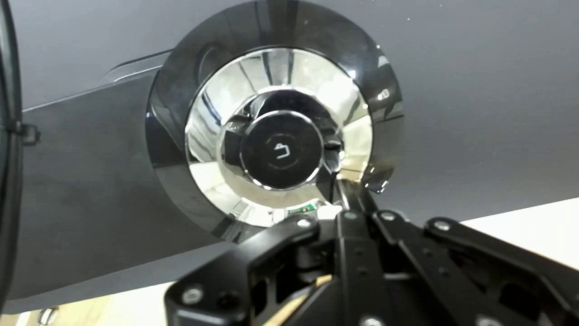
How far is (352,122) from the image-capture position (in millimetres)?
168

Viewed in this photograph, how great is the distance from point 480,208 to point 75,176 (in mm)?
600

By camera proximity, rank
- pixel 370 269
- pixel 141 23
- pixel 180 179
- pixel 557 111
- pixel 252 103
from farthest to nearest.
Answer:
pixel 557 111, pixel 141 23, pixel 180 179, pixel 252 103, pixel 370 269

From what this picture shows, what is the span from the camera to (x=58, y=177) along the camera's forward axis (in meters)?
0.18

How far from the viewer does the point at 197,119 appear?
6.38 inches

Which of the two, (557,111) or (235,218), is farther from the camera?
(557,111)

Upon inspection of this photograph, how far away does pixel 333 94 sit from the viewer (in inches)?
6.35

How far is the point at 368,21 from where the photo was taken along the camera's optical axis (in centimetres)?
44.4

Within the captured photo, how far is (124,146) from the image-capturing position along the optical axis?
0.572 feet

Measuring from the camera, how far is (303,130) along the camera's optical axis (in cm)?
16.2

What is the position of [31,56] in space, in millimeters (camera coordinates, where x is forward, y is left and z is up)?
(419, 328, 136)

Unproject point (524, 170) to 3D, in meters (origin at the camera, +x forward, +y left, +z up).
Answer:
(0.557, -0.392, -0.009)

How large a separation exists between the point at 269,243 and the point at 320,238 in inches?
0.90

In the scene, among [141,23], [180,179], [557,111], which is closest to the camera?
[180,179]

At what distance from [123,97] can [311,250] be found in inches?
4.75

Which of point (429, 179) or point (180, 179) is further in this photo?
point (429, 179)

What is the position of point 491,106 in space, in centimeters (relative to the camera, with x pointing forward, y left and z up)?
(50.7, -30.6, 8.9)

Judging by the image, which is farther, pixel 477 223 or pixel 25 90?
pixel 477 223

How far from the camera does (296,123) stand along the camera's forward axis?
0.16 meters

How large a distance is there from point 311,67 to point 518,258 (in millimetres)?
111

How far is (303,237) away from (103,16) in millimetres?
433

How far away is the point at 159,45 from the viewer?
42.9 cm

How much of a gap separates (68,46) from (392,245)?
1.558 feet
